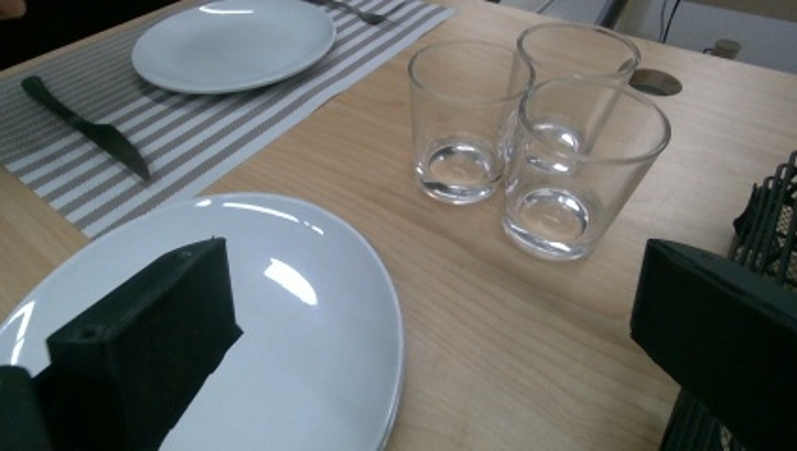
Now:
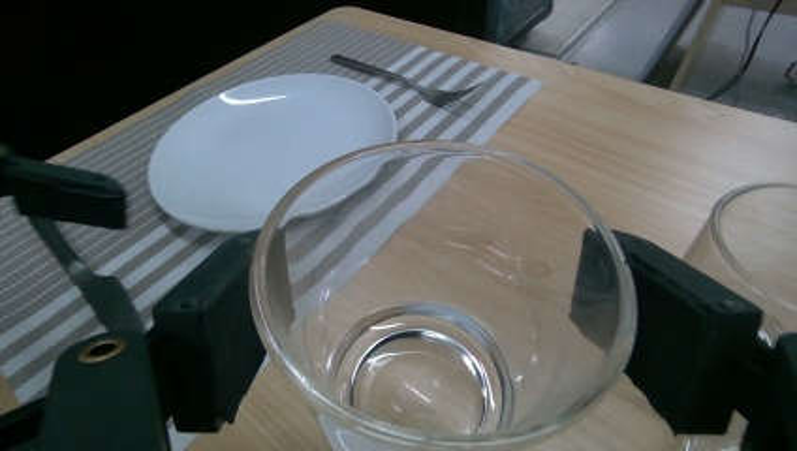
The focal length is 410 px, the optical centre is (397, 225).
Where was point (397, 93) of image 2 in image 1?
[341, 15]
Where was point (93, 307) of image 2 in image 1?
[95, 142]
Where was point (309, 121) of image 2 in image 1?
[267, 30]
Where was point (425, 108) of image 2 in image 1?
[362, 25]
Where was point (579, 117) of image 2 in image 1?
[481, 32]
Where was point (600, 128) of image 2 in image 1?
[495, 39]
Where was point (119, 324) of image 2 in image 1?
[118, 147]
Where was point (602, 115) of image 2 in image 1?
[498, 32]
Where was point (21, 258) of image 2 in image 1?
[28, 116]
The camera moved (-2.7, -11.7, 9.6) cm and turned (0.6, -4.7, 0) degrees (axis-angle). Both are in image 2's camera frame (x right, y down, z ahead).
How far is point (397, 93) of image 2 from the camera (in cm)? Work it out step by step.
Same point in image 1: (341, 15)
Lens distortion: small
With the camera's turn undone = (341, 15) rotated by (-0.6, 4.7, 0) degrees = (375, 22)
Disparity in y = 22 - 93 = -71 px
Pixels from centre = 22 - 225 = -203 px
Depth = (focal length * move down - pixels from centre * move ahead) / disparity = (410 * (-11.7) - (-203) * 9.6) / (-71) = (-4797 - (-1948.8)) / (-71) = -2848.2 / (-71) = 40.1 cm
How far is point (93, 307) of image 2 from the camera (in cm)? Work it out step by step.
Same point in image 1: (95, 142)
Lens distortion: small
With the camera's turn undone = (95, 142) rotated by (-0.6, 4.7, 0) degrees = (145, 151)
Disparity in y = 151 - 307 = -156 px
Pixels from centre = 151 - 225 = -74 px
Depth = (focal length * move down - pixels from centre * move ahead) / disparity = (410 * (-11.7) - (-74) * 9.6) / (-156) = (-4797 - (-710.4)) / (-156) = -4086.6 / (-156) = 26.2 cm
